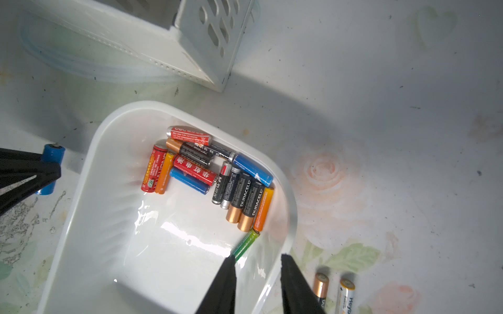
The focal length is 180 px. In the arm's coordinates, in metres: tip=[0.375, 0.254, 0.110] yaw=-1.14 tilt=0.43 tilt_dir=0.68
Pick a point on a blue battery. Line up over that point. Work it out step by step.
Blue battery: at (177, 173)
Where the gripper would land: (262, 209)
Error right in the picture ≈ -0.090 m
Error up in the picture ≈ 0.032 m
Picture right, in the arm's axes = (cos(yaw), sin(yaw)) = (cos(-1.14), sin(-1.14)) = (0.418, -0.909)
Picture up, in the arm's axes = (-sin(yaw), cos(yaw)) = (0.909, 0.418)
Move = error right × picture right + error up × picture up = -0.090 × (0.418, -0.909) + 0.032 × (0.909, 0.418) = (-0.009, 0.095) m
Goal = tip + move = (0.375, 0.254) + (-0.009, 0.095) = (0.366, 0.349) m
Length of the move = √((-0.009)² + 0.095²) = 0.095 m
Lined up to begin with (within 0.02 m)? 0.095 ≥ 0.02, so no
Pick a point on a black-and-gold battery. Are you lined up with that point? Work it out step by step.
Black-and-gold battery: at (254, 198)
Where the gripper would land: (262, 209)
Error right in the picture ≈ -0.008 m
Error up in the picture ≈ 0.010 m
Picture right, in the arm's axes = (cos(yaw), sin(yaw)) = (cos(-1.14), sin(-1.14)) = (0.418, -0.909)
Picture up, in the arm's axes = (-sin(yaw), cos(yaw)) = (0.909, 0.418)
Move = error right × picture right + error up × picture up = -0.008 × (0.418, -0.909) + 0.010 × (0.909, 0.418) = (0.006, 0.011) m
Goal = tip + move = (0.375, 0.254) + (0.006, 0.011) = (0.381, 0.265) m
Length of the move = √(0.006² + 0.011²) = 0.013 m
Lined up (within 0.02 m)? 0.013 < 0.02, so yes
